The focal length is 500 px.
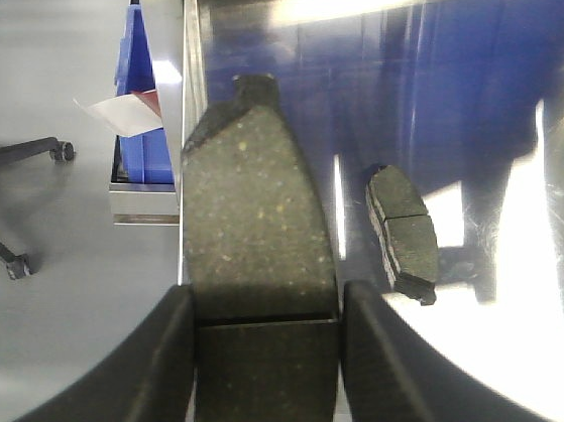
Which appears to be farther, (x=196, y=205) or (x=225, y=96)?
(x=225, y=96)

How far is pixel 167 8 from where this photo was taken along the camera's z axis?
559mm

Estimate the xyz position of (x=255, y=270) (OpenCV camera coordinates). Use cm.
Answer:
(-0.6, 1.3, 11.2)

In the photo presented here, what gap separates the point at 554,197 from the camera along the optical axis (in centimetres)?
39.2

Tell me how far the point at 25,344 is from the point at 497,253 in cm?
113.1

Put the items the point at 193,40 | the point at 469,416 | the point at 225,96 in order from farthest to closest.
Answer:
the point at 193,40
the point at 225,96
the point at 469,416

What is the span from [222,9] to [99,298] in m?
0.927

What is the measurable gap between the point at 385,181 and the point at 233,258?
283 mm

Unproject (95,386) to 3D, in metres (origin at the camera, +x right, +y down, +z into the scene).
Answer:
(-0.028, 0.026, 0.076)

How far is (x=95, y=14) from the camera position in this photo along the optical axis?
1825 mm

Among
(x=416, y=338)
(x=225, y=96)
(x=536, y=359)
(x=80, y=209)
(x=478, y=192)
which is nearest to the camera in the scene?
(x=416, y=338)

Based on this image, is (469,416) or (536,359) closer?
(469,416)

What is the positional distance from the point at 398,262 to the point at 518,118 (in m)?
0.203

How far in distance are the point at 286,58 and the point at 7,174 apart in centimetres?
124.1

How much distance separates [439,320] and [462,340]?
17 millimetres

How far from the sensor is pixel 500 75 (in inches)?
18.75

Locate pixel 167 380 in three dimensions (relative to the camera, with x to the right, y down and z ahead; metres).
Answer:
(-0.019, 0.029, 0.086)

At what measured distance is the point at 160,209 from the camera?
3.245 feet

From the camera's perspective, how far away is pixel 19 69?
1636 millimetres

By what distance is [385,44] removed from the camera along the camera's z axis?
1.628 feet

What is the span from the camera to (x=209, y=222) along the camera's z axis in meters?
0.112

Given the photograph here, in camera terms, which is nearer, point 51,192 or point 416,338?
point 416,338

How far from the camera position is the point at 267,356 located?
0.369ft
